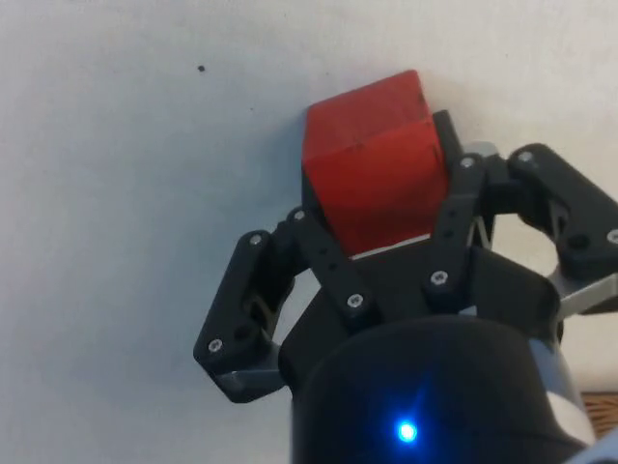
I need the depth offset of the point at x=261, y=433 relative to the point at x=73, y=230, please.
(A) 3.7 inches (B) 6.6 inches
A
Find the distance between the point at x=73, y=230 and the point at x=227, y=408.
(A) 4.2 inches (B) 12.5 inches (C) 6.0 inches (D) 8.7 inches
C
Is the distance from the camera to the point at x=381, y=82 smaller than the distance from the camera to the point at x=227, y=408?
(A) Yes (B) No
A
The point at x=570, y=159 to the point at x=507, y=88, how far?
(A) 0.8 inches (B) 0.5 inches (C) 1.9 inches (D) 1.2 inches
C
